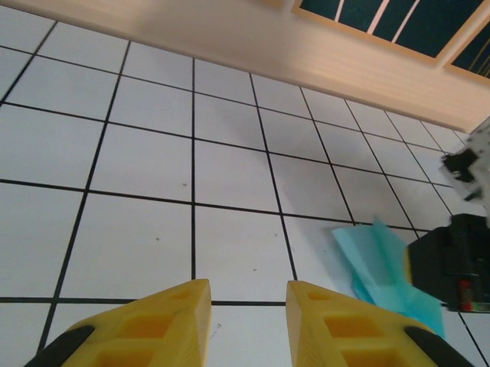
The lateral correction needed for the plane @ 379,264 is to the right.
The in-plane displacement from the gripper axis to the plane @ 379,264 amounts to 14.8 cm to the right and 15.5 cm down.
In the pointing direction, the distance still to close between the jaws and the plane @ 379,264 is 19.2 cm.
